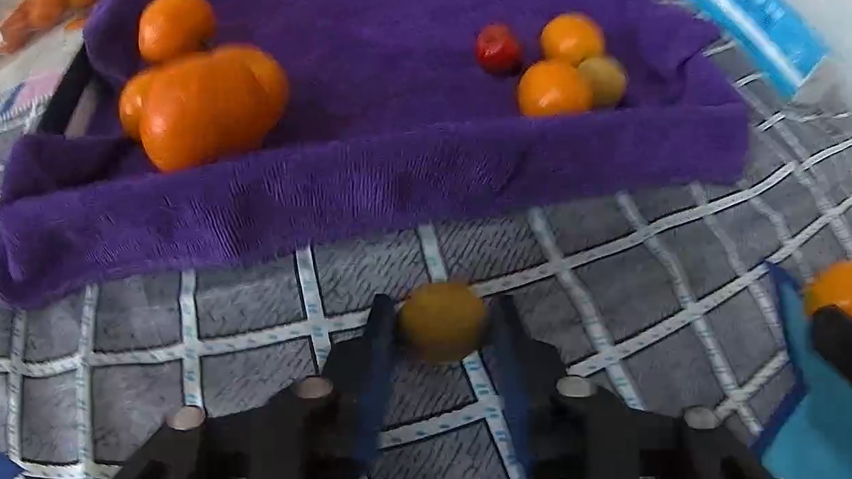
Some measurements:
Input: So the gripper opens to 13 millimeters. Is the small red fruit at x=495, y=48 too wide for it? Yes or no?
Output: Yes.
Input: Depth relative to the camera, the small yellow-green fruit at x=442, y=320 vs the small red fruit at x=495, y=48: closer or farther?
Output: Closer.
Input: To head to the small yellow-green fruit at x=442, y=320, should the purple towel at x=380, y=196 move down or up in the image?
Output: Down.
Input: Assuming the small red fruit at x=495, y=48 stays put, should the small yellow-green fruit at x=442, y=320 be carried down or up in the picture to reach it?
Output: Up.
Input: The small red fruit at x=495, y=48 stays put; to reach it, must the purple towel at x=380, y=196 move farther from the camera or closer to it?
Output: Farther.
